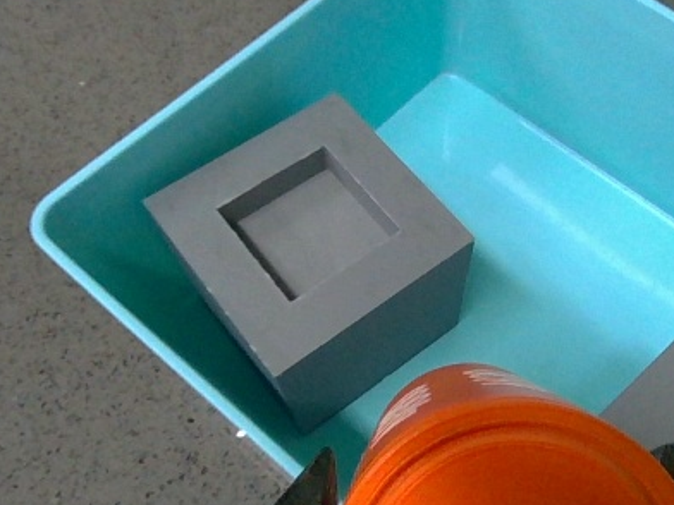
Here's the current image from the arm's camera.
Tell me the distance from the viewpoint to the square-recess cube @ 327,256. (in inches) roughly 10.5in
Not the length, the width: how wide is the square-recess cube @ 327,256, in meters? roughly 0.090m
